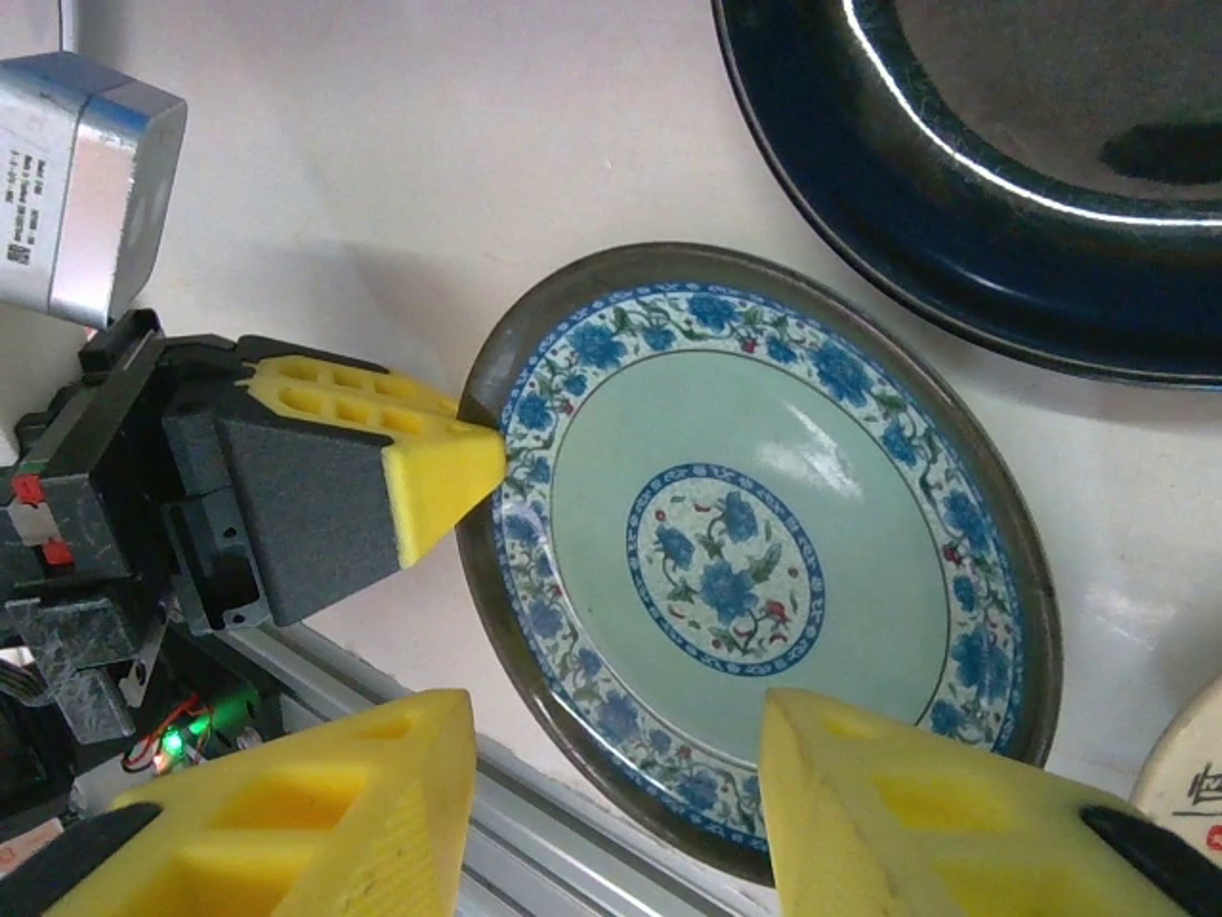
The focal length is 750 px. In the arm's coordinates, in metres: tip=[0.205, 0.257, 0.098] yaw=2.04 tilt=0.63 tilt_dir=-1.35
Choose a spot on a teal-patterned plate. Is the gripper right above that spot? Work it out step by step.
Teal-patterned plate: at (749, 501)
Going straight down, the gripper lands at: (839, 520)
Error right in the picture: about -0.022 m
Error up in the picture: about -0.001 m
Picture right, in the arm's axes = (cos(yaw), sin(yaw)) = (cos(2.04), sin(2.04)) = (-0.452, 0.892)
Picture up, in the arm's axes = (-sin(yaw), cos(yaw)) = (-0.892, -0.452)
Move = error right * picture right + error up * picture up = -0.022 * (-0.452, 0.892) + (-0.001) * (-0.892, -0.452) = (0.011, -0.019) m
Goal = tip + move = (0.205, 0.257) + (0.011, -0.019) = (0.216, 0.238) m
Length of the move = sqrt(0.011^2 + (-0.019)^2) = 0.022 m
Lined up (within 0.02 m)? 0.022 >= 0.02, so no
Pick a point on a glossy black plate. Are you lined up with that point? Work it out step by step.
Glossy black plate: at (1007, 161)
Going straight down, the gripper lands at: (839, 520)
Error right in the picture: about 0.021 m
Error up in the picture: about 0.069 m
Picture right, in the arm's axes = (cos(yaw), sin(yaw)) = (cos(2.04), sin(2.04)) = (-0.452, 0.892)
Picture up, in the arm's axes = (-sin(yaw), cos(yaw)) = (-0.892, -0.452)
Move = error right * picture right + error up * picture up = 0.021 * (-0.452, 0.892) + 0.069 * (-0.892, -0.452) = (-0.071, -0.012) m
Goal = tip + move = (0.205, 0.257) + (-0.071, -0.012) = (0.134, 0.245) m
Length of the move = sqrt((-0.071)^2 + (-0.012)^2) = 0.072 m
Lined up (within 0.02 m)? 0.072 >= 0.02, so no
